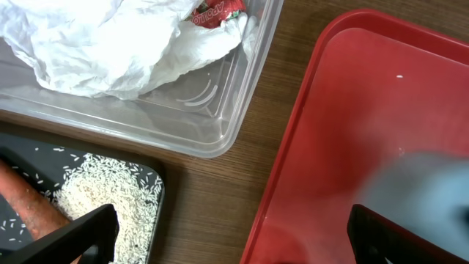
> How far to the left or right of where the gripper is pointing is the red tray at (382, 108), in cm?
About 16.3 centimeters to the right.
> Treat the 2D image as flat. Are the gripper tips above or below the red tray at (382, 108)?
The gripper tips appear below the red tray at (382, 108) in the 2D image.
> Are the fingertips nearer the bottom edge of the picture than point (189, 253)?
No.
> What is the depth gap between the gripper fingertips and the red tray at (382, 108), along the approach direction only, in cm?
17.6 centimeters from the fingertips.
